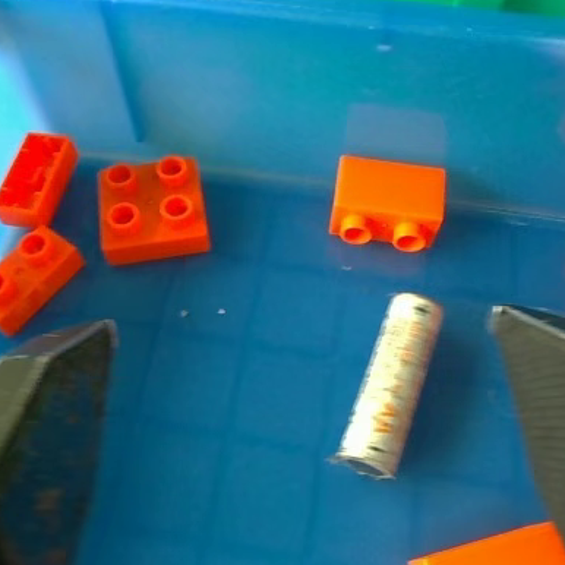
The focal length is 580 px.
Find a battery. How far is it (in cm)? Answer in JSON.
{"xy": [388, 397], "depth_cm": 14.6}
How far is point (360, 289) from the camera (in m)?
0.171
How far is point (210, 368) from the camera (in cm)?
16.0
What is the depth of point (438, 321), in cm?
15.9
